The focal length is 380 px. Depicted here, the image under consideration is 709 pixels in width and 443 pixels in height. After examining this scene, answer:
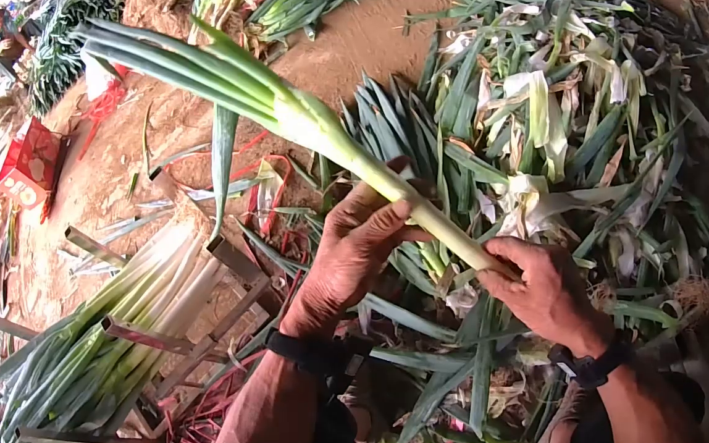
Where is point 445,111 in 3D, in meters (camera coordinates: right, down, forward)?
(0.247, -0.292, 0.973)

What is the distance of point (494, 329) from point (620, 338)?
1.438 ft

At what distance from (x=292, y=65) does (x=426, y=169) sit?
0.725 meters

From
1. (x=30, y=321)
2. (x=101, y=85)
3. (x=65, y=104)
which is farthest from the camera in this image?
(x=65, y=104)

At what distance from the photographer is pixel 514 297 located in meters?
0.329

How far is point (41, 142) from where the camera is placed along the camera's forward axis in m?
1.451

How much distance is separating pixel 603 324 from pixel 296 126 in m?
0.341

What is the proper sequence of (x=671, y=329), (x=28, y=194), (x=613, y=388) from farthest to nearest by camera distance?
(x=28, y=194)
(x=671, y=329)
(x=613, y=388)

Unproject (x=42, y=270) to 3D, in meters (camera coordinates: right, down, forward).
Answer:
(-1.352, 0.263, 1.233)

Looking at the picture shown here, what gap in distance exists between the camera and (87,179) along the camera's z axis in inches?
55.15

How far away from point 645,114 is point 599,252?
0.361 meters

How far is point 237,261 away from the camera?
719 mm

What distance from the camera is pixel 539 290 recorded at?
31.2 cm

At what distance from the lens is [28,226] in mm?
1411

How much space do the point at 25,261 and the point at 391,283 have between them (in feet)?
5.628

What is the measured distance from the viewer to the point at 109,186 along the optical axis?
4.409 ft

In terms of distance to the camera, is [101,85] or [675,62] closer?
[675,62]

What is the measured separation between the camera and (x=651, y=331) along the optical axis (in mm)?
665

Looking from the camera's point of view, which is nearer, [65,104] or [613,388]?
[613,388]

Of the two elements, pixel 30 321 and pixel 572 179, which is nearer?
pixel 572 179

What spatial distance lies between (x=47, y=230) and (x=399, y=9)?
1.851 meters

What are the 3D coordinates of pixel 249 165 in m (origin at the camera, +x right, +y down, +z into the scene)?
(-0.333, -0.172, 1.158)

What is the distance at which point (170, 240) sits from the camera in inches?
31.02
